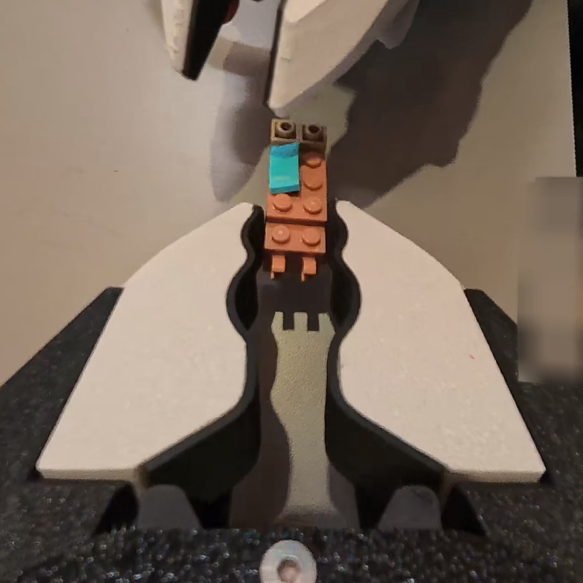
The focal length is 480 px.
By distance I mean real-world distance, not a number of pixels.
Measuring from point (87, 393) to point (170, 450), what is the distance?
0.018 meters

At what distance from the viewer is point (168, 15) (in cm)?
11.3

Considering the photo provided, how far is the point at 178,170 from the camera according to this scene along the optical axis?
0.559 ft

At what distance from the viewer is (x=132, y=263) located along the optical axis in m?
0.161

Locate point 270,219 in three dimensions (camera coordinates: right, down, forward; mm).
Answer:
(-6, -19, 124)

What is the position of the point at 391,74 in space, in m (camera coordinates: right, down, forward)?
(0.040, -0.088, 0.184)

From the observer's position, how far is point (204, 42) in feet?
0.382

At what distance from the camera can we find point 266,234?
12.3cm

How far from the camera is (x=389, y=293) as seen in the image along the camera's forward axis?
0.305 feet

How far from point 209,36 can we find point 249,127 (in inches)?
2.34

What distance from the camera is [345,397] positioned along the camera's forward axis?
0.074 metres

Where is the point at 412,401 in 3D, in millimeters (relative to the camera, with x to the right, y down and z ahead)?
(18, 16, 73)

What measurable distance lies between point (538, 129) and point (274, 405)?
0.144 metres

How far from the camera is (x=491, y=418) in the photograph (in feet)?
0.233

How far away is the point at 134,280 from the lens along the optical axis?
9.6 cm
